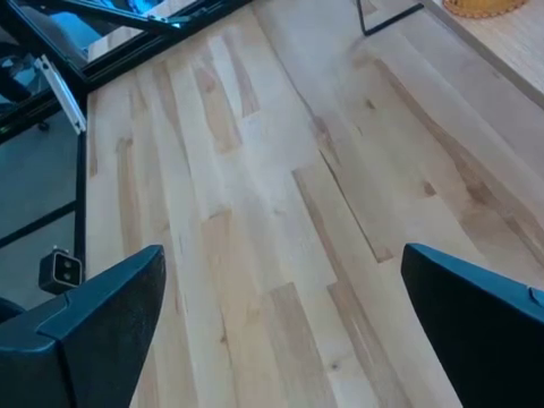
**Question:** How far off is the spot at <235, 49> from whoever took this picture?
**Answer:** The depth is 61.7 cm.

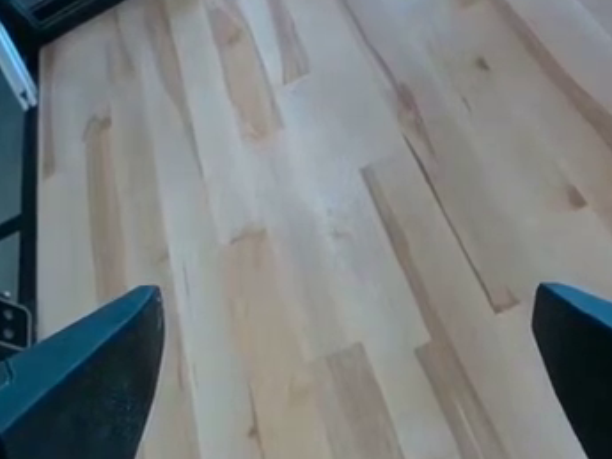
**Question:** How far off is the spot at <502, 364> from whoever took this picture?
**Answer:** The depth is 35.3 cm.

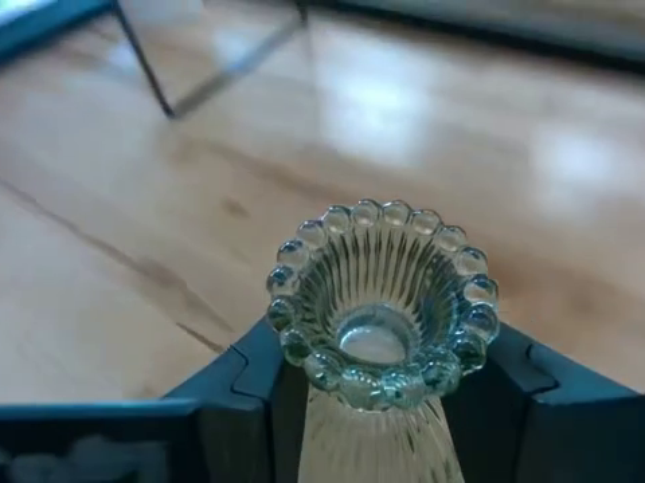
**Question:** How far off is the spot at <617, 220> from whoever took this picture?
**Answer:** The depth is 25.5 cm.

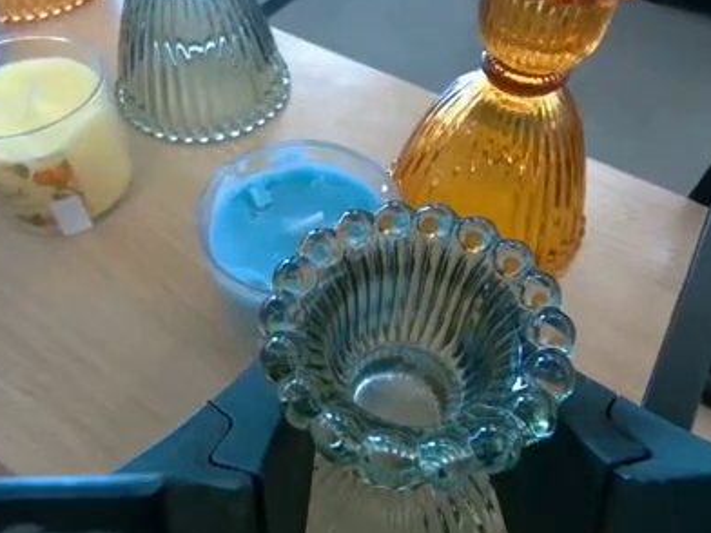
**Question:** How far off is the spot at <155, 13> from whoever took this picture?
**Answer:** The depth is 19.6 cm.

